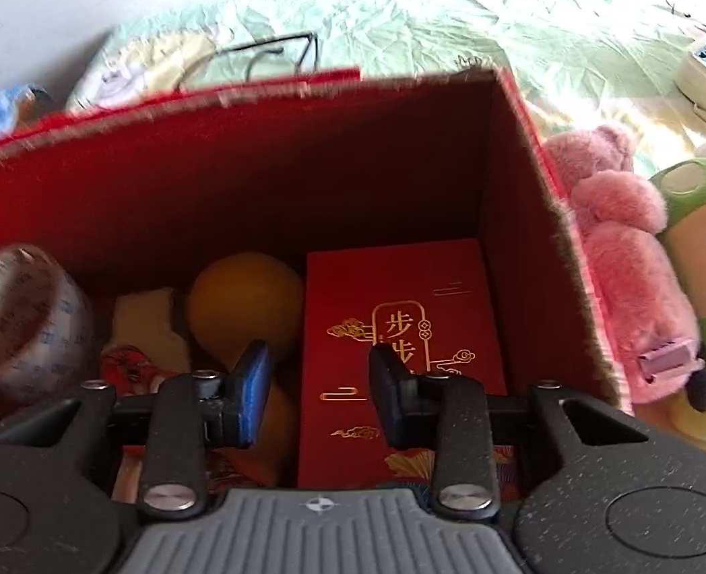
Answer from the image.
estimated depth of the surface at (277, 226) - 23 centimetres
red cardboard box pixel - (201, 189)
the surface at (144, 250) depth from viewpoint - 24 centimetres
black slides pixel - no black slides visible
